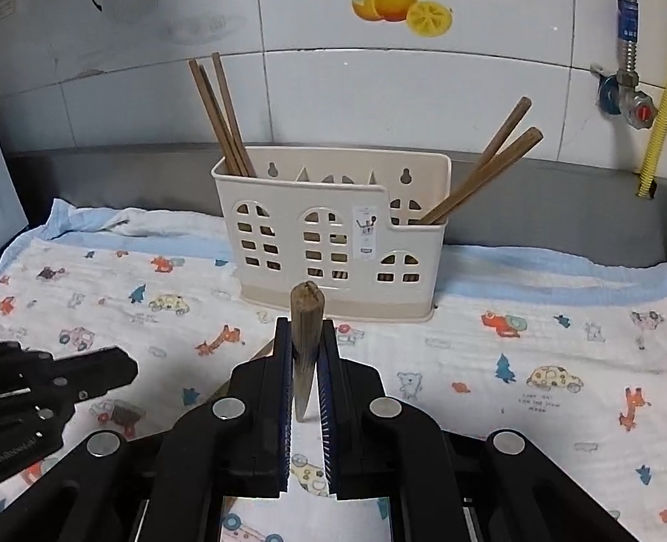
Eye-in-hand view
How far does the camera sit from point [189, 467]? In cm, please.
6.4 cm

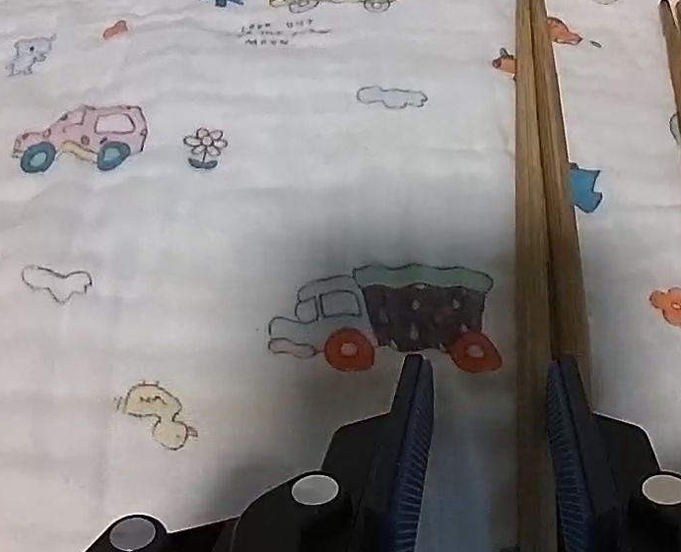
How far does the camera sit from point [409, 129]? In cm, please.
17.4 cm

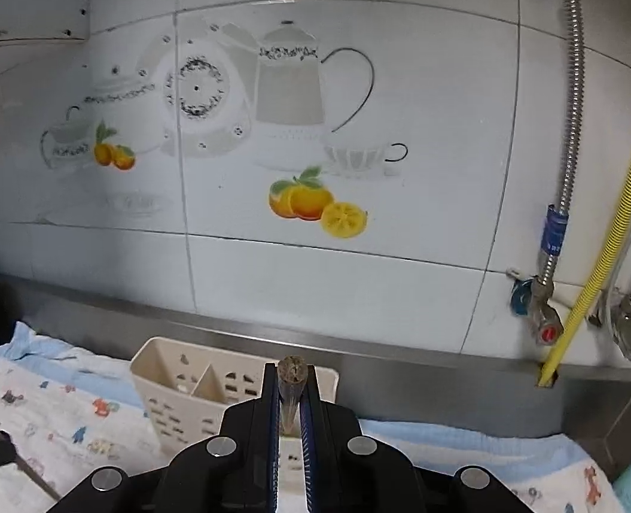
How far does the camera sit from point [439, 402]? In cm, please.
40.6 cm

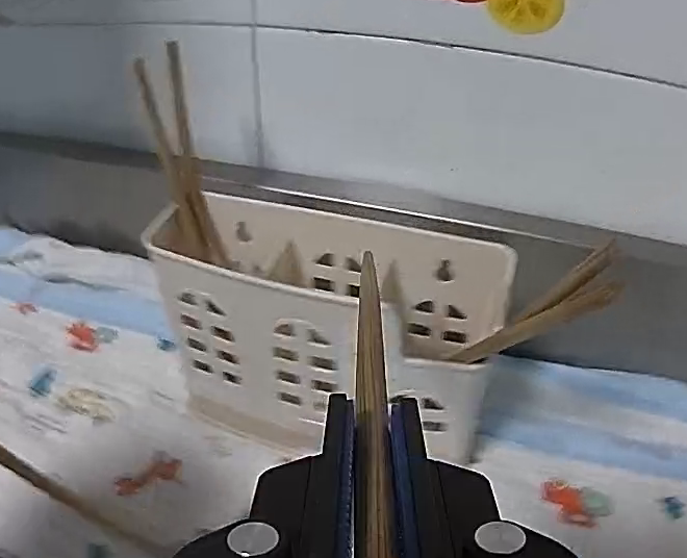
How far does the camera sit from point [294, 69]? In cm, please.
41.5 cm

